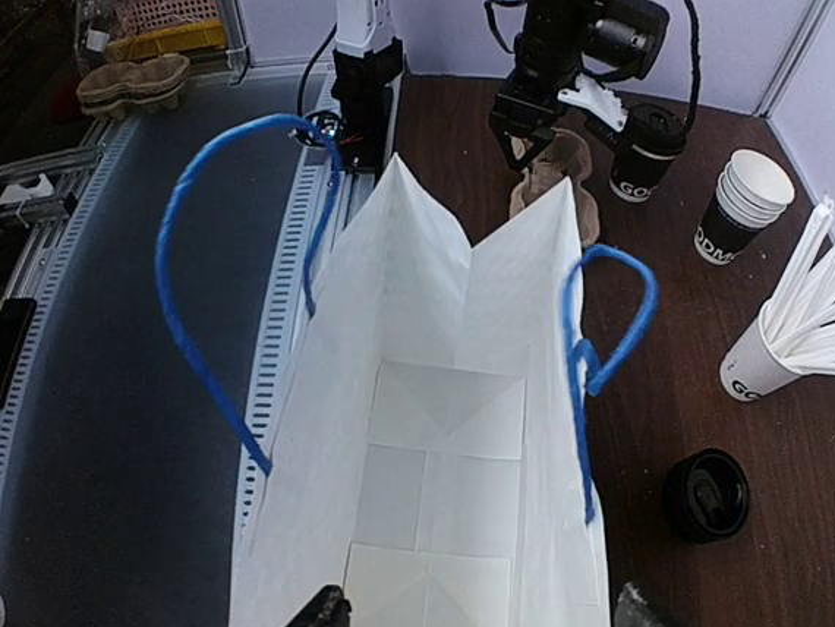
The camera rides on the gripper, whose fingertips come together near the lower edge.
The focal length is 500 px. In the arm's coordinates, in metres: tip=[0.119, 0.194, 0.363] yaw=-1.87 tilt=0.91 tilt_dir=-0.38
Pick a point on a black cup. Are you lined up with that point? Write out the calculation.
Black cup: pixel (708, 485)
Spot straight below the gripper: (442, 595)
Offset right in the image ~ 0.258 m
Offset up in the image ~ 0.089 m
Image right, in the arm's axes = (cos(yaw), sin(yaw)) = (cos(-1.87), sin(-1.87)) = (-0.295, -0.956)
Image up, in the arm's axes = (-sin(yaw), cos(yaw)) = (0.956, -0.295)
Move = offset right * image right + offset up * image up = 0.258 * (-0.295, -0.956) + 0.089 * (0.956, -0.295) = (0.009, -0.273) m
Goal = tip + move = (0.119, 0.194) + (0.009, -0.273) = (0.128, -0.079) m
Distance to move = sqrt(0.009**2 + (-0.273)**2) = 0.273 m
Lined up (within 0.02 m)? 0.273 >= 0.02, so no
